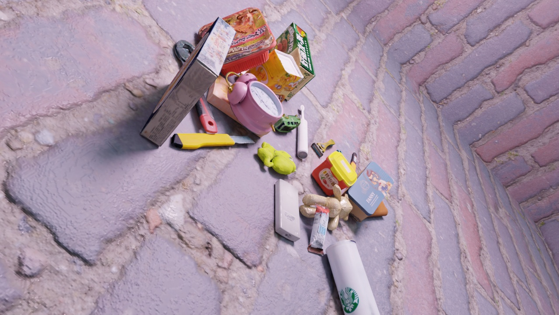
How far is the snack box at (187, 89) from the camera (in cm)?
69.5
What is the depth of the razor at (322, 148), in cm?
113.5
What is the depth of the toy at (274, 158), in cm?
89.7
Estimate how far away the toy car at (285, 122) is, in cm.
101.7
